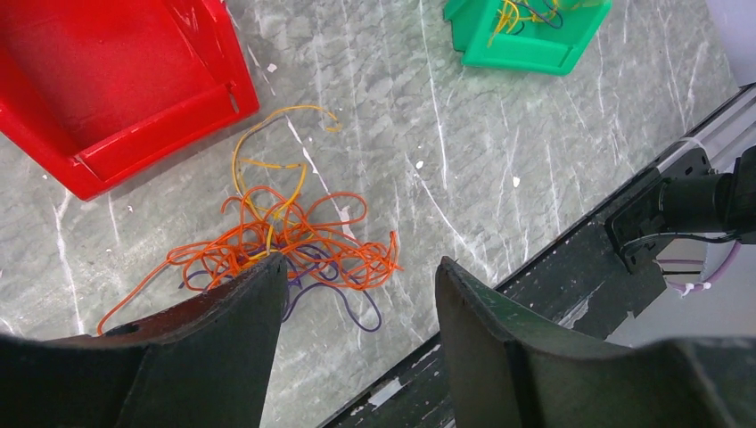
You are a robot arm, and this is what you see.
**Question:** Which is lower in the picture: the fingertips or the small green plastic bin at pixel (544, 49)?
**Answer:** The fingertips are lower in the picture.

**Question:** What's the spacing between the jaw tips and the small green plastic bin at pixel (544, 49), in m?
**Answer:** The fingertips are 0.298 metres from the small green plastic bin at pixel (544, 49).

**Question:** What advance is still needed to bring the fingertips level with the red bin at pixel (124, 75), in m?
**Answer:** About 0.151 metres.

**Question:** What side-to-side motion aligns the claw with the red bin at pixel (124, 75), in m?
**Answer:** Probably 0.164 metres left.

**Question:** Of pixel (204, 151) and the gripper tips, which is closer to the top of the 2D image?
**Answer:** Pixel (204, 151) is closer to the top edge than the gripper tips.

